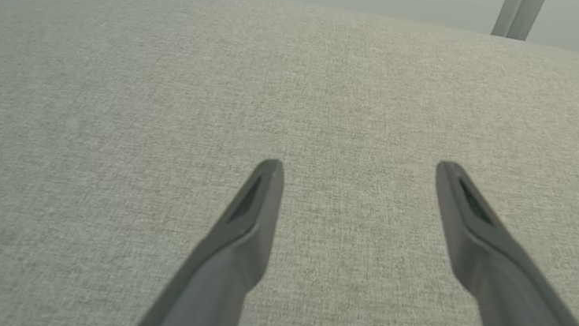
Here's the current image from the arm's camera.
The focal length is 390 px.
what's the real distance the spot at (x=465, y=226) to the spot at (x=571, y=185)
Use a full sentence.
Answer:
The actual distance between the spot at (x=465, y=226) and the spot at (x=571, y=185) is close to 188 millimeters.
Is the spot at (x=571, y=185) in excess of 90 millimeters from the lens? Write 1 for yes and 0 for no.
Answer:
1
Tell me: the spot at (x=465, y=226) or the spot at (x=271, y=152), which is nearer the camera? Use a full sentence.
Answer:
Measured from the camera, the closer of the spot at (x=465, y=226) and the spot at (x=271, y=152) is the spot at (x=465, y=226).
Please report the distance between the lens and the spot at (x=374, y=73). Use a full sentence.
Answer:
The spot at (x=374, y=73) is at a depth of 287 millimeters.
